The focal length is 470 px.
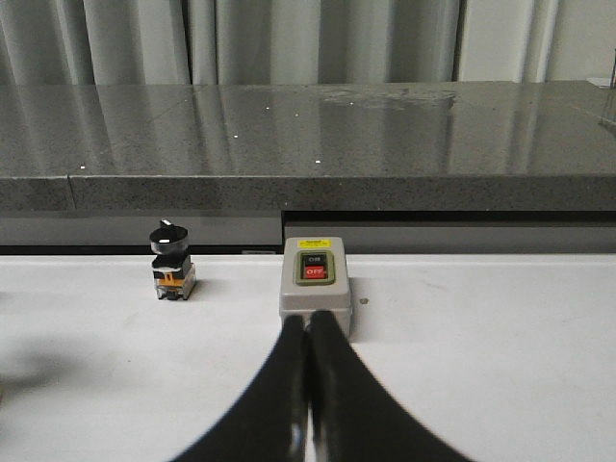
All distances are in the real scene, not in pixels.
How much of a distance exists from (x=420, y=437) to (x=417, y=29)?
3.692 ft

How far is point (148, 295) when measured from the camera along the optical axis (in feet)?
1.529

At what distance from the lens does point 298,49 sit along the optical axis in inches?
42.89

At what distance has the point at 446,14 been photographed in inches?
40.64

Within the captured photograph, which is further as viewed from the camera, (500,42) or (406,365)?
(500,42)

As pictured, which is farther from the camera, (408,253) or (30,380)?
(408,253)

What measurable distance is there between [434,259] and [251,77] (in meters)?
0.759

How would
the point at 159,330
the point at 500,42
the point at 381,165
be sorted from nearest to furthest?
the point at 159,330 → the point at 381,165 → the point at 500,42

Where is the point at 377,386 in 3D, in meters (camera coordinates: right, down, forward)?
(0.012, 0.028, 0.081)

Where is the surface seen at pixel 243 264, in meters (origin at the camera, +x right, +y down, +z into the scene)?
(-0.067, 0.049, 0.519)

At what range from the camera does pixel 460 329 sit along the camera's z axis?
409 mm

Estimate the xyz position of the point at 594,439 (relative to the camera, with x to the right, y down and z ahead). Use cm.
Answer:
(18.5, 14.0, 30.5)

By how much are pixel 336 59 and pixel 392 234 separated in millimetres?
706

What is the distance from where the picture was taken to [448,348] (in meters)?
0.387

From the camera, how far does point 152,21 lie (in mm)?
1041

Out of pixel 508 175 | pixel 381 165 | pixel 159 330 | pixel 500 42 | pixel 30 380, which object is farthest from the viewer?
pixel 500 42

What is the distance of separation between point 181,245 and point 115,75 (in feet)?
2.705

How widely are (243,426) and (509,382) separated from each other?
0.338 meters

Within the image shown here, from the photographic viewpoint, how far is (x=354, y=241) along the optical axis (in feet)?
1.750

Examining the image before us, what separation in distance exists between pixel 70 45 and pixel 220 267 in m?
0.836

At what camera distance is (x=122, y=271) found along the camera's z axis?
1.665 feet

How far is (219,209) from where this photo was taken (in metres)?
0.512

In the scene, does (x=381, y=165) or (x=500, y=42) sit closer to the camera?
(x=381, y=165)
